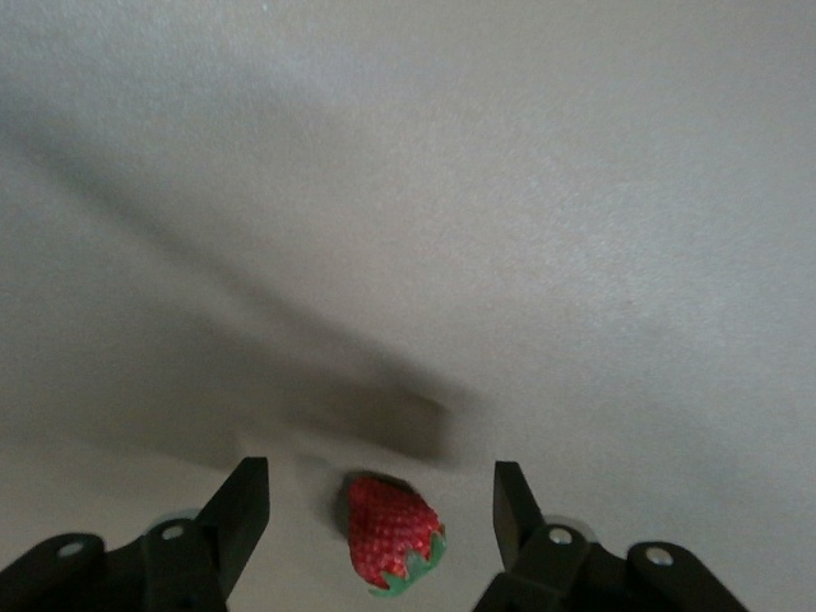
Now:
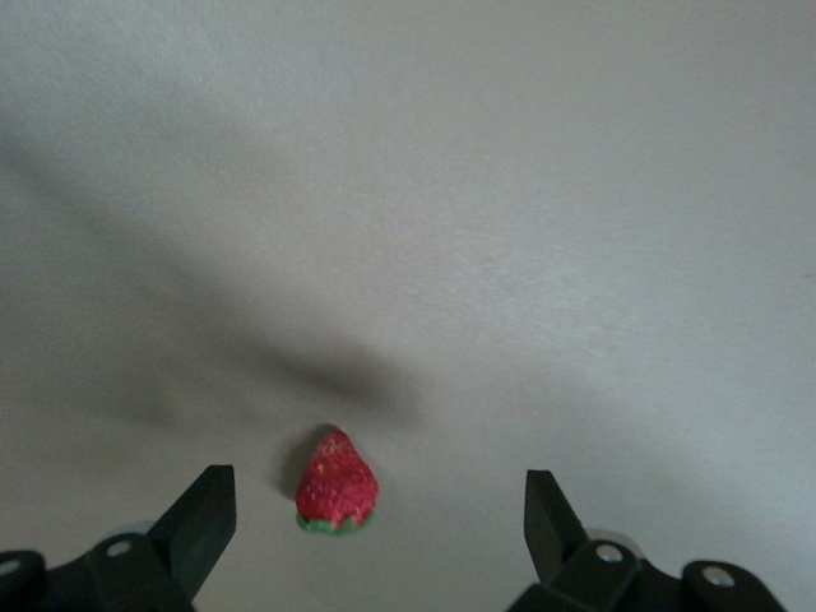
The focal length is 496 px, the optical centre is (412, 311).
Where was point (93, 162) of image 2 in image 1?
[183, 246]
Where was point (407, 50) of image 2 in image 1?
[524, 67]
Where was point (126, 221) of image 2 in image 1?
[224, 306]
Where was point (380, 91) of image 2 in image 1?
[495, 121]
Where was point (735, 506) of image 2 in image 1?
out of view
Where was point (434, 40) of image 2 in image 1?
[556, 49]
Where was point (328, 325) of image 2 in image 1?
[451, 396]
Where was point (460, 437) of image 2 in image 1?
[605, 502]
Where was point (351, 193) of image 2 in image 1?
[468, 245]
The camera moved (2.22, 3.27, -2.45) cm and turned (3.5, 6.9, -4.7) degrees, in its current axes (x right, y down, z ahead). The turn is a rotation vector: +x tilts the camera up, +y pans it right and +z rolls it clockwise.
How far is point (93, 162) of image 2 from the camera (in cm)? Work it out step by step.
Match in image 1: (183, 246)
Lens distortion: small
Corrected for the turn = (183, 246) rotated by (-3.5, -6.9, 4.7) degrees = (113, 251)
Parallax in y = 251 - 162 = 89 px
Pixels from centre = 251 - 311 = -60 px
Depth = (focal length * move down - pixels from centre * move ahead) / parallax = (496 * 3.27 - (-60) * (-2.45)) / 89 = (1621.92 - 147) / 89 = 1474.92 / 89 = 16.6 cm
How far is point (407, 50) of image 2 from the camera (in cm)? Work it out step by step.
Match in image 1: (524, 67)
Lens distortion: small
Corrected for the turn = (524, 67) rotated by (-3.5, -6.9, 4.7) degrees = (478, 115)
Parallax in x = 478 - 407 = 71 px
Pixels from centre = 478 - 412 = 66 px
Depth = (focal length * move right - pixels from centre * move ahead) / parallax = (496 * 2.22 - 66 * (-2.45)) / 71 = (1101.12 - (-161.7)) / 71 = 1262.82 / 71 = 17.8 cm
